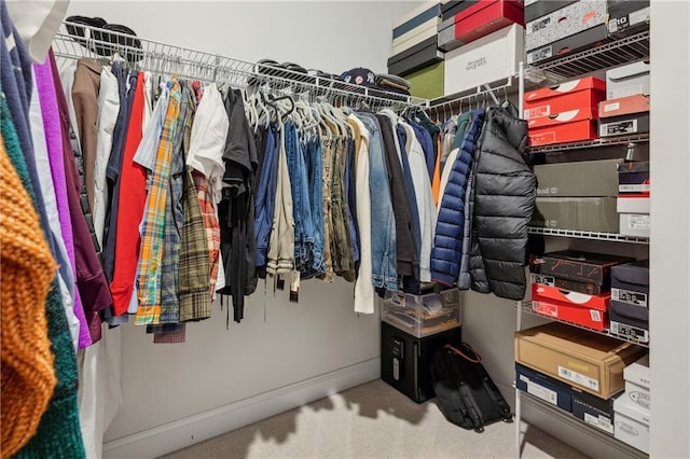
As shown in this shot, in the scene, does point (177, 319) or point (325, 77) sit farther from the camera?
point (325, 77)

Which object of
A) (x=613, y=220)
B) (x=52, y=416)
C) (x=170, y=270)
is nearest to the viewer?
(x=52, y=416)

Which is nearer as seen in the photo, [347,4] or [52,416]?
[52,416]

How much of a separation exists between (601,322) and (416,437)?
1.03m

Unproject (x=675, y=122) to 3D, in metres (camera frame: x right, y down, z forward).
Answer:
(0.94, -0.30, 1.02)

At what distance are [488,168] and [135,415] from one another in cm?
196

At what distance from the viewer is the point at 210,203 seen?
48.3 inches

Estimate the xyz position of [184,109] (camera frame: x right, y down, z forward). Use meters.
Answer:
(-0.54, -0.41, 1.22)

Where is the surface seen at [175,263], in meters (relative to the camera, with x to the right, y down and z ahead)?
(-0.54, 0.11, 1.14)

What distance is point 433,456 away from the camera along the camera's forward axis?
1.69 meters

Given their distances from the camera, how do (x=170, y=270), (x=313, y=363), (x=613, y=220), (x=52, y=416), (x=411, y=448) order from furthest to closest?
(x=313, y=363), (x=411, y=448), (x=613, y=220), (x=170, y=270), (x=52, y=416)

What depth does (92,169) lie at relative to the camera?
3.51 ft

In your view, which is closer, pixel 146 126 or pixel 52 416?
pixel 52 416

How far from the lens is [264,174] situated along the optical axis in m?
1.35

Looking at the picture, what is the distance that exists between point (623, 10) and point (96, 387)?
2.24m

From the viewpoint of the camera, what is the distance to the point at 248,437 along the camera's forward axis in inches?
72.3

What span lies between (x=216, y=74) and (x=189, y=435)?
1.74 meters

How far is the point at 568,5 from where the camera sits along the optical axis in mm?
1474

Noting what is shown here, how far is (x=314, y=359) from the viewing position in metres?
2.20

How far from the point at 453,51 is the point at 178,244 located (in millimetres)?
1817

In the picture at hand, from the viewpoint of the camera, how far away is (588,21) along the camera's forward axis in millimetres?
1409

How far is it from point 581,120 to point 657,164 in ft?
1.47

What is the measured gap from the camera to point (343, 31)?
221 centimetres
